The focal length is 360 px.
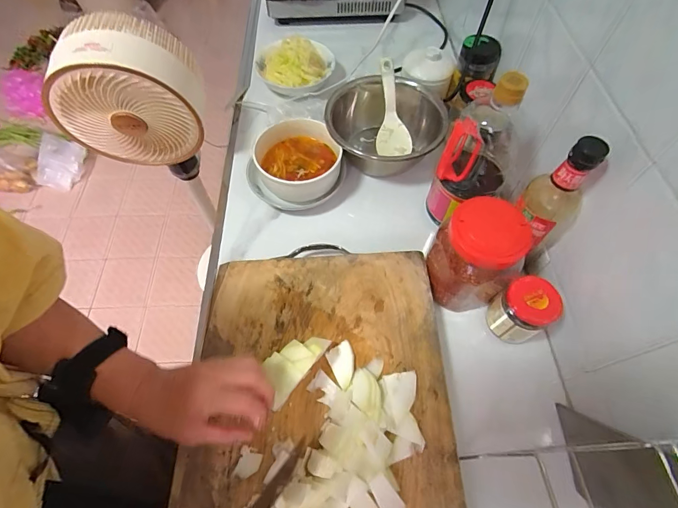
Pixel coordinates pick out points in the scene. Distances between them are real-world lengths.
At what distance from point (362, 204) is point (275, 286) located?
278 millimetres

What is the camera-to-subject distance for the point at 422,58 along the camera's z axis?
684mm

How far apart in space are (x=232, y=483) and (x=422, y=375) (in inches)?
9.96

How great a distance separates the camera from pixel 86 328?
13.98 inches

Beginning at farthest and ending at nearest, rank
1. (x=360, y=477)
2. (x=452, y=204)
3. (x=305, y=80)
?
(x=305, y=80), (x=452, y=204), (x=360, y=477)

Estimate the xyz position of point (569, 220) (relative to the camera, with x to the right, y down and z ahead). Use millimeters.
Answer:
(302, -44, 476)

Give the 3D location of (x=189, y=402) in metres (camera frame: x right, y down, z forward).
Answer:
(-0.137, 0.135, 0.334)

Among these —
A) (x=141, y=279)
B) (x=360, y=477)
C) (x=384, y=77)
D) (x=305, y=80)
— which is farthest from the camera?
(x=141, y=279)

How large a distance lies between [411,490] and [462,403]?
0.443 feet

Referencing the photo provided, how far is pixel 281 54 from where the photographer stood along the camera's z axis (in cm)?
73.3

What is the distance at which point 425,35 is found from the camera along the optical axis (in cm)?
89.4

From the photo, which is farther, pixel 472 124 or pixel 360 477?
pixel 472 124

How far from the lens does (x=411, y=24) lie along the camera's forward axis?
0.90 m

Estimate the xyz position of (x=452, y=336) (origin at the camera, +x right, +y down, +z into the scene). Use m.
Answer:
(0.167, 0.120, 0.537)

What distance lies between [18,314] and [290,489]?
31.1cm

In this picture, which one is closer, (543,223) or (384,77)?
(543,223)

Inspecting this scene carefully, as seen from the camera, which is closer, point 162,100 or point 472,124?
point 472,124

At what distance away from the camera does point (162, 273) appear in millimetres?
1366

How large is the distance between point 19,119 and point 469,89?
206.3 cm

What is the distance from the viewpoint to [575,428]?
0.39 m

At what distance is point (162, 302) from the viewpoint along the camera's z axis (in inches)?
52.48

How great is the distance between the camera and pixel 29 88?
1686 mm

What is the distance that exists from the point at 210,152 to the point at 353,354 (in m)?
0.83
